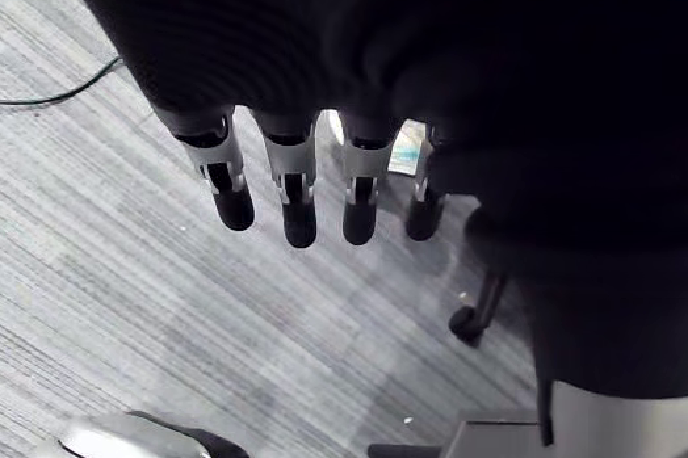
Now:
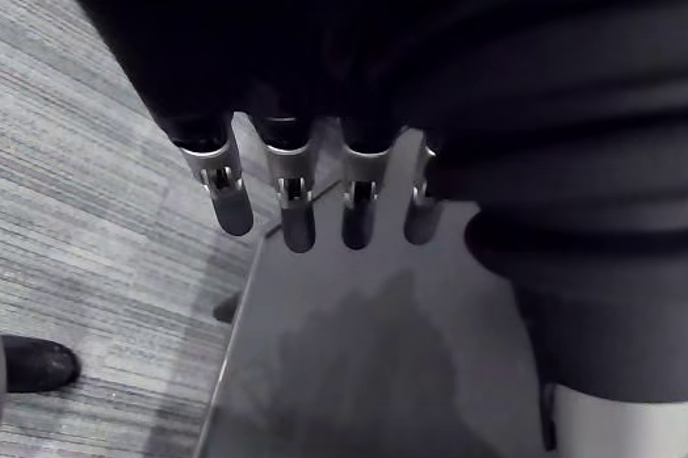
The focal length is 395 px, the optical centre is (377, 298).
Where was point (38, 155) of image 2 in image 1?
[277, 294]
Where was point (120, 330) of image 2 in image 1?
[290, 448]
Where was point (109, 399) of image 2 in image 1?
out of view
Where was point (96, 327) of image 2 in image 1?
[274, 441]
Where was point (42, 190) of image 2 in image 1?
[271, 321]
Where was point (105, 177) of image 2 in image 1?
[316, 316]
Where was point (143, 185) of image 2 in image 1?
[340, 325]
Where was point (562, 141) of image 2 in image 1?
on the gripper
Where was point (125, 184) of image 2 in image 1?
[328, 323]
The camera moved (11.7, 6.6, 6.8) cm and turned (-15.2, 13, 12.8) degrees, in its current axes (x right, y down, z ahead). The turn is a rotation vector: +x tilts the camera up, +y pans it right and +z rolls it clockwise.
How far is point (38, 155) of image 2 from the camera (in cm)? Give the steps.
Match in image 1: (277, 294)
Lens distortion: small
Corrected for the turn = (277, 294) rotated by (15.2, -13, -12.8) degrees = (158, 218)
Disparity in x = 158 - 38 = 120 px
Pixels from centre = 158 - 377 = -219 px
Depth = (focal length * move right - pixels from centre * move ahead) / disparity = (395 * 11.7 - (-219) * 6.8) / 120 = (4621.5 - (-1489.2)) / 120 = 6110.7 / 120 = 50.9 cm
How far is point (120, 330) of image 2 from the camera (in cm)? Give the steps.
Match in image 1: (290, 448)
Lens distortion: small
Corrected for the turn = (290, 448) rotated by (15.2, -13, -12.8) degrees = (225, 368)
Disparity in x = 225 - 120 = 105 px
Pixels from centre = 225 - 377 = -152 px
Depth = (focal length * move right - pixels from centre * move ahead) / disparity = (395 * 11.7 - (-152) * 6.8) / 105 = (4621.5 - (-1033.6)) / 105 = 5655.1 / 105 = 53.9 cm
